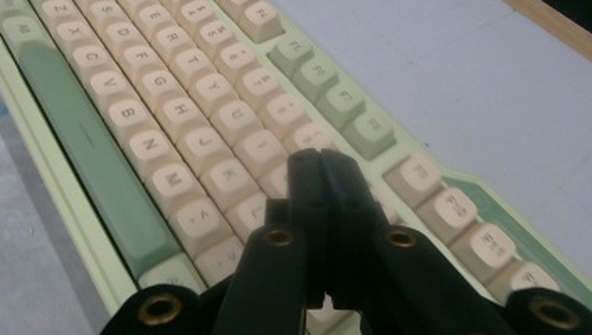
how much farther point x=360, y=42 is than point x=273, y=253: 191 millimeters
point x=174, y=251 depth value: 125 millimeters
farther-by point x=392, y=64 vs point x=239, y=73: 80 millimeters
